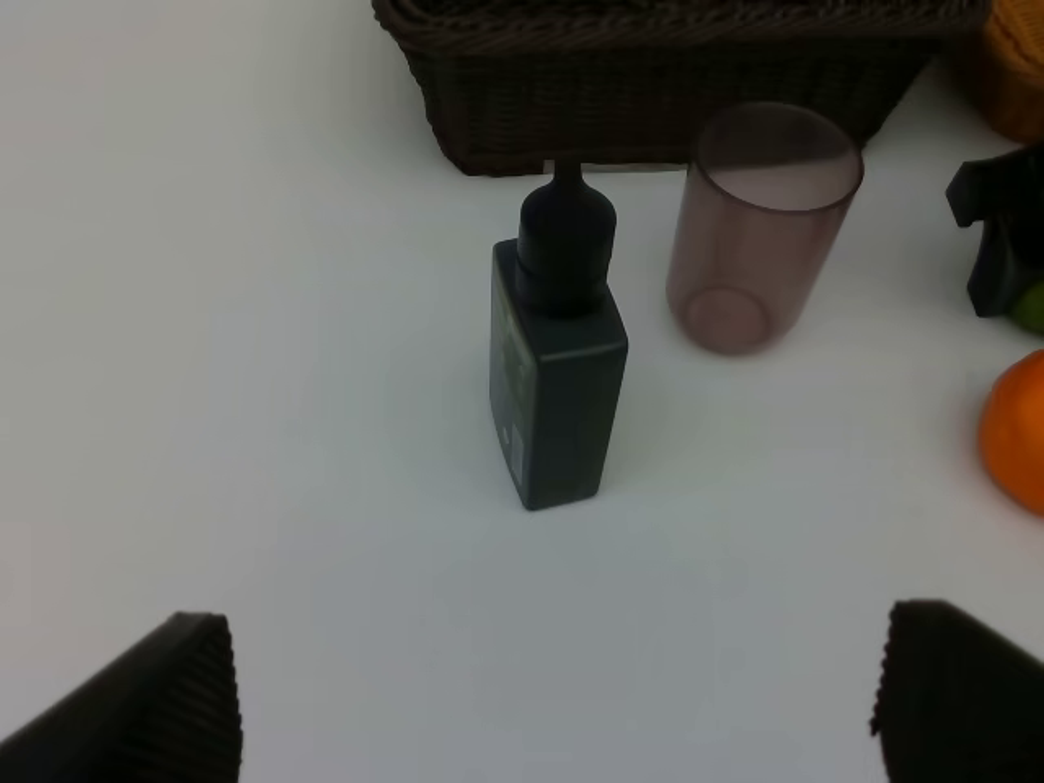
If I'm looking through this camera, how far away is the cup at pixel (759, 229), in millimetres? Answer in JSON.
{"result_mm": 390}
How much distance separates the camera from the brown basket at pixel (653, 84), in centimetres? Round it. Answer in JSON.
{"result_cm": 48}
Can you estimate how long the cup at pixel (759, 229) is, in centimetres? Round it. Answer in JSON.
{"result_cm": 11}
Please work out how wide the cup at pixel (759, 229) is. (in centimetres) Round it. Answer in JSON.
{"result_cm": 7}
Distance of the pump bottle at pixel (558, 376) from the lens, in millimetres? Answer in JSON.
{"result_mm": 338}
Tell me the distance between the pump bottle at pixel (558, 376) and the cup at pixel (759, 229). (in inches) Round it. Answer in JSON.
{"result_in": 4}
